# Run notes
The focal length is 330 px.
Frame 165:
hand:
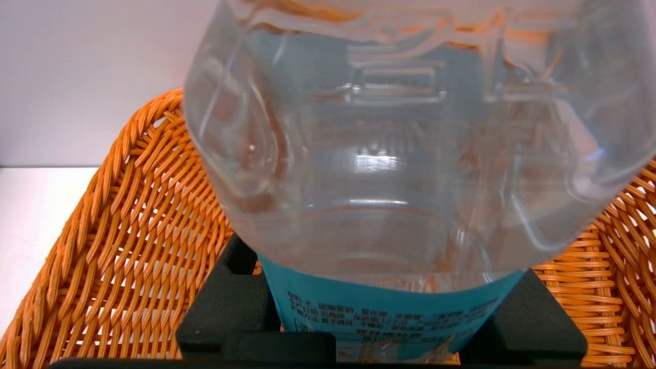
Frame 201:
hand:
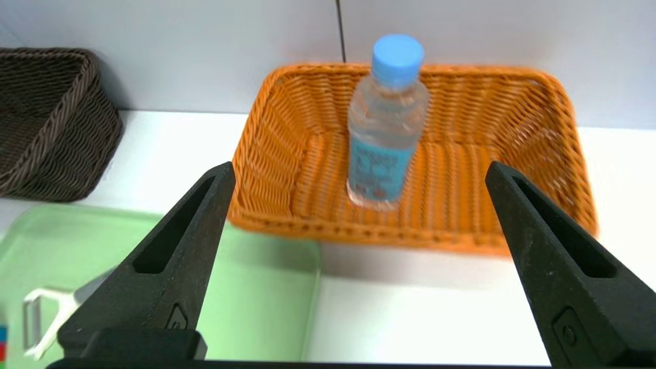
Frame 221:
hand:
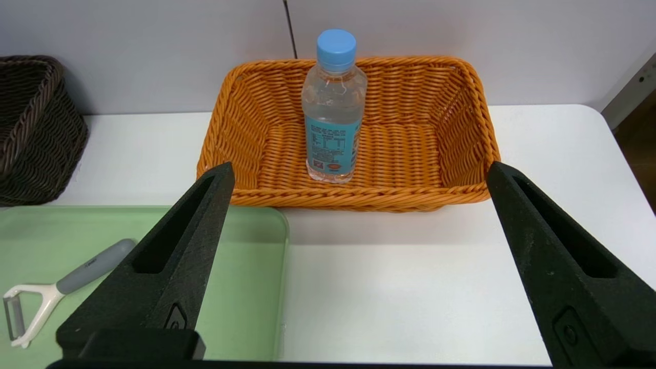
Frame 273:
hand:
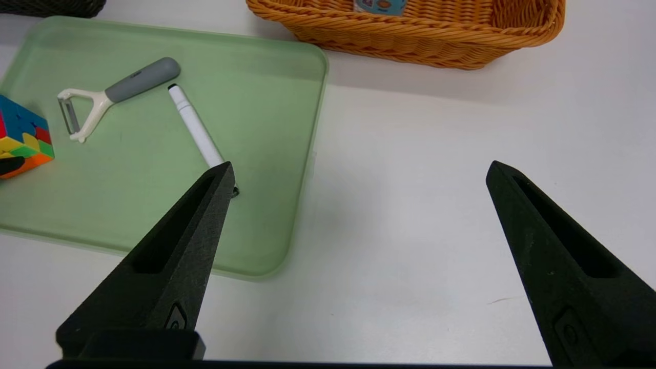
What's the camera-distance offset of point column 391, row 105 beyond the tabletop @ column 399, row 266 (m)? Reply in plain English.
Point column 391, row 105 sits deeper in the scene than the tabletop @ column 399, row 266, by 0.054 meters.
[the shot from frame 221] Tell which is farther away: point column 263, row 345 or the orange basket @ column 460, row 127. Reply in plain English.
Of point column 263, row 345 and the orange basket @ column 460, row 127, the one with the larger depth is the orange basket @ column 460, row 127.
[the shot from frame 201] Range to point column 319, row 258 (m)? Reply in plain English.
Looking through the camera, point column 319, row 258 is about 0.337 meters away.
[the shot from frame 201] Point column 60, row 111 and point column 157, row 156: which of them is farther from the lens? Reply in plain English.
When point column 60, row 111 and point column 157, row 156 are compared by camera distance, the farther is point column 157, row 156.
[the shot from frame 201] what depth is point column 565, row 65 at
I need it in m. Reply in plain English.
Point column 565, row 65 lies at roughly 0.325 meters from the camera.
